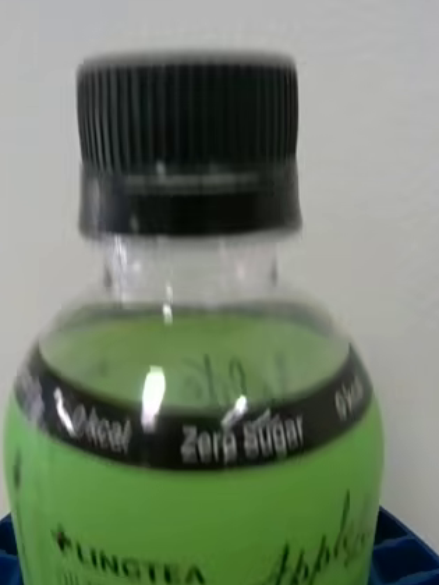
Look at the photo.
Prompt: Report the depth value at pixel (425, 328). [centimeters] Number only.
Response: 21.6

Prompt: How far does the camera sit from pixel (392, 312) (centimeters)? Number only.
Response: 21.8

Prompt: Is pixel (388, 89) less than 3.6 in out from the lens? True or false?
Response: false

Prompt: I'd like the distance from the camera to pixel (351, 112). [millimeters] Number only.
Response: 212

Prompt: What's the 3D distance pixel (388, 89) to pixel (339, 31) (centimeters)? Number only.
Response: 2.8

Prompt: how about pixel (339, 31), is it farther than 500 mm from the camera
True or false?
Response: false

